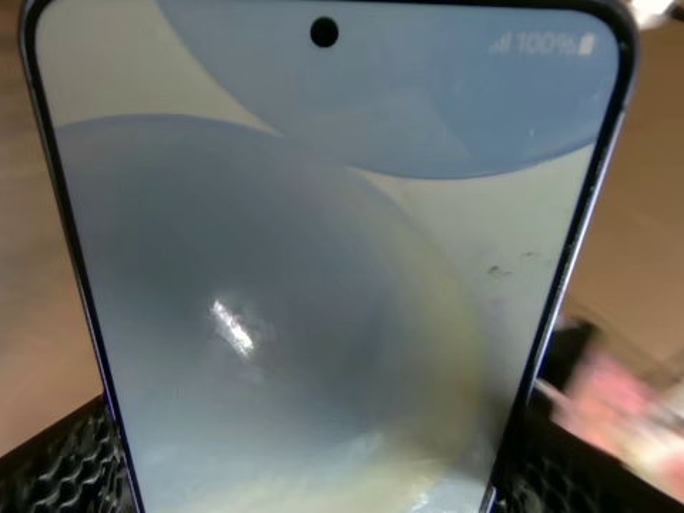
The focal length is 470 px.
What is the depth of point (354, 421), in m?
0.085
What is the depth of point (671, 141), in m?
0.688
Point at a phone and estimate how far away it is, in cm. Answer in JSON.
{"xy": [328, 158], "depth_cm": 6.5}
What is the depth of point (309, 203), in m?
0.067
